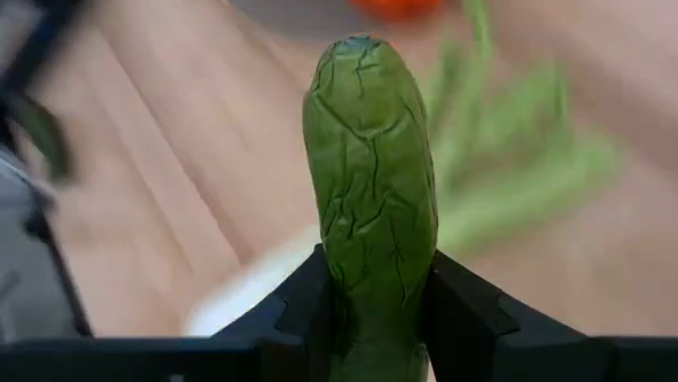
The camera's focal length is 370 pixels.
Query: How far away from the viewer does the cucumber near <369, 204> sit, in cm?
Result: 8.0 cm.
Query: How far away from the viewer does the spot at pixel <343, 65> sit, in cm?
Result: 7.8 cm.
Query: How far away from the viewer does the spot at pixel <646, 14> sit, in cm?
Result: 21.7 cm.
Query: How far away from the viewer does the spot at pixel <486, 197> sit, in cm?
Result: 21.7 cm.
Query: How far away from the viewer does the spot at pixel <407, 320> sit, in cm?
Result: 9.1 cm.
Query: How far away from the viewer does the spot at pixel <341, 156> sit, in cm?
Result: 7.9 cm.
